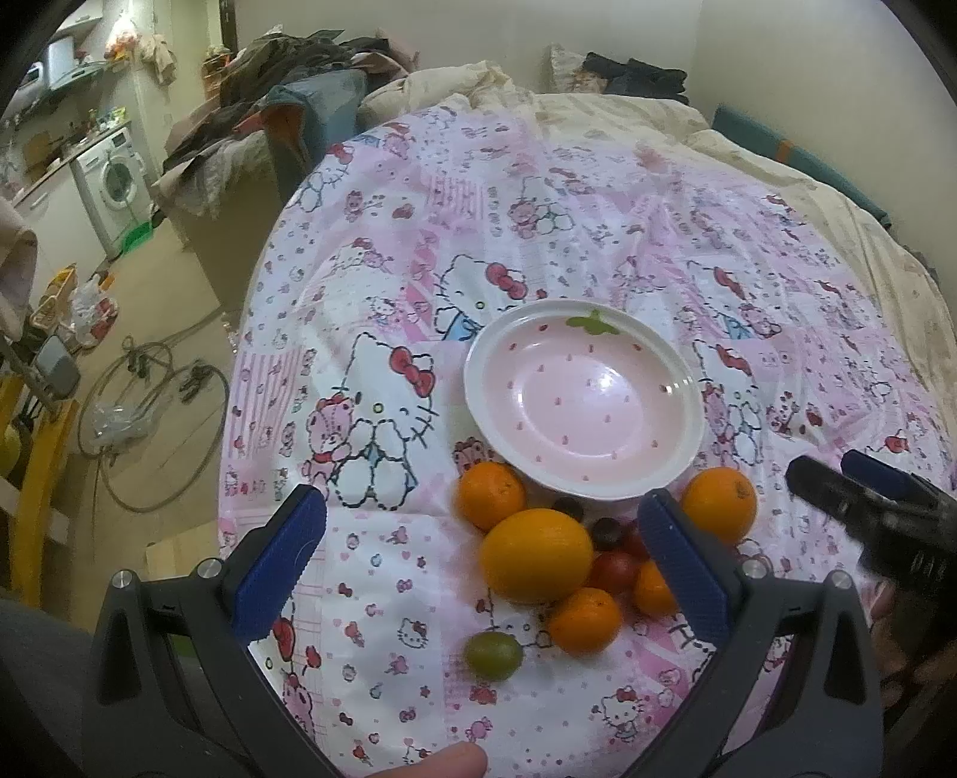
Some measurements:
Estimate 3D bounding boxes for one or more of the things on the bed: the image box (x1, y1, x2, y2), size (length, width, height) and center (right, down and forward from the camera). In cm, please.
1. green lime: [464, 631, 523, 681]; [3.0, 2.7, 1.6]; [0.8, 14.5, 16.2] cm
2. yellow orange fruit: [547, 588, 623, 656]; [4.0, 3.8, 2.2]; [6.0, 13.2, 17.2] cm
3. yellow orange fruit: [479, 509, 593, 604]; [6.0, 4.9, 3.4]; [3.1, 9.4, 18.9] cm

